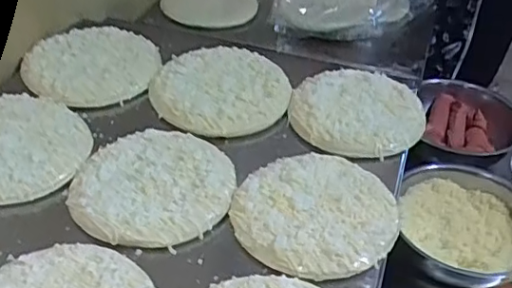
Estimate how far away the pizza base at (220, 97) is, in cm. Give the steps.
Opposite edges: (148, 92), (292, 92)
Real size ≈ 22.0 cm
Size in the image = 292 − 148 = 144 px
Focal length ≈ 570 px
Depth = focal length × real size / size in the image = 570 × 22.0 / 144 = 87.1 cm
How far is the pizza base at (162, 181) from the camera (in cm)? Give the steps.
Opposite edges: (68, 189), (235, 188)
Real size ≈ 20.8 cm
Size in the image = √((235 − 68)² + (189 − 188)²) = 167 px
Depth = focal length × real size / size in the image = 570 × 20.8 / 167 = 71.0 cm
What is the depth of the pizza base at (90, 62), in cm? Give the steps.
Opposite edges: (19, 66), (161, 66)
Real size ≈ 22.2 cm
Size in the image = 161 − 19 = 142 px
Depth = focal length × real size / size in the image = 570 × 22.2 / 142 = 89.1 cm
